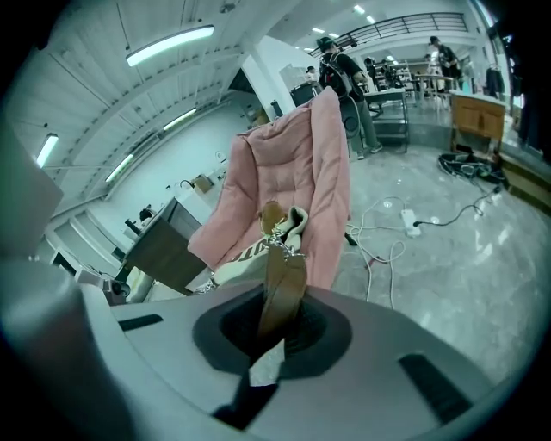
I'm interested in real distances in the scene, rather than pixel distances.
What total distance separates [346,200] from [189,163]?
17.258 feet

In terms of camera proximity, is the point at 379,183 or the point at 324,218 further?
the point at 379,183

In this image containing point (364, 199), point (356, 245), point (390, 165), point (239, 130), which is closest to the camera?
point (356, 245)

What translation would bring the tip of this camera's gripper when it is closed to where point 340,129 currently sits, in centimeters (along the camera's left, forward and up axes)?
(-19.5, 21.0, 31.3)

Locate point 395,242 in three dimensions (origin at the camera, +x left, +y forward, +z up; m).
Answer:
(-0.739, 0.631, -0.153)

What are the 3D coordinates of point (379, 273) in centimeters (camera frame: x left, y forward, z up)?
(-56.8, 57.5, -30.8)

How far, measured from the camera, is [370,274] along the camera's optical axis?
598 millimetres

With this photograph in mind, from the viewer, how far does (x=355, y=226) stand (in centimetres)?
84.9

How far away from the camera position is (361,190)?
106.7 cm

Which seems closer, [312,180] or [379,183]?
[312,180]

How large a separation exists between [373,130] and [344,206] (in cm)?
184.0

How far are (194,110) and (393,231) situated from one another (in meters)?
5.23

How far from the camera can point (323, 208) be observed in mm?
300

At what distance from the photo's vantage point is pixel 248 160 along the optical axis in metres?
0.67

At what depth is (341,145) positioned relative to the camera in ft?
1.02

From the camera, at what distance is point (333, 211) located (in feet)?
0.92

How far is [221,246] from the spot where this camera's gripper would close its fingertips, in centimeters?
51.9

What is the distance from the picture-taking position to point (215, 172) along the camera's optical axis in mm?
4526

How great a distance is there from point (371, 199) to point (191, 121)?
5486mm

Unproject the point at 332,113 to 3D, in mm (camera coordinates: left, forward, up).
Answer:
(-180, 329, 335)

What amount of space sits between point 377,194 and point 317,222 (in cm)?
104.5

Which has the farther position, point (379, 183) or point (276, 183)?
point (379, 183)

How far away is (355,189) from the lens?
3.621 feet

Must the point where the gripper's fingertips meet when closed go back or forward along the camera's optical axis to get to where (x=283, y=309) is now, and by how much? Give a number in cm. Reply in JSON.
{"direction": "back", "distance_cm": 2.4}

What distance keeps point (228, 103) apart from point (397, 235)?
244.84 inches

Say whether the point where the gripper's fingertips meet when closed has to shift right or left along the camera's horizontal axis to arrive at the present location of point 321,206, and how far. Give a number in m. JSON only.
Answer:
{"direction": "right", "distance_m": 0.118}

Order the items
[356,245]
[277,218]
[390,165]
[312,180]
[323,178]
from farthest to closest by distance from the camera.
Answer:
[390,165]
[356,245]
[312,180]
[323,178]
[277,218]
